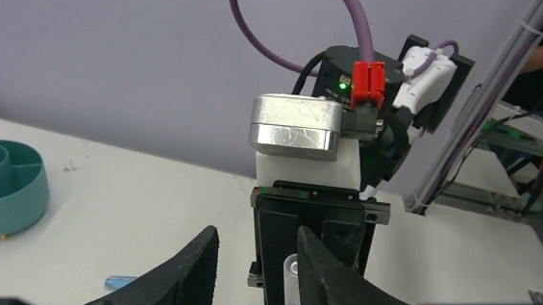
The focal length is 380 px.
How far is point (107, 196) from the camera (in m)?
0.704
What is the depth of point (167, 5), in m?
0.669
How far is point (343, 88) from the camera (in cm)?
23.8
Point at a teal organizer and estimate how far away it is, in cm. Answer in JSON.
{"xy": [4, 182], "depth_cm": 56.9}
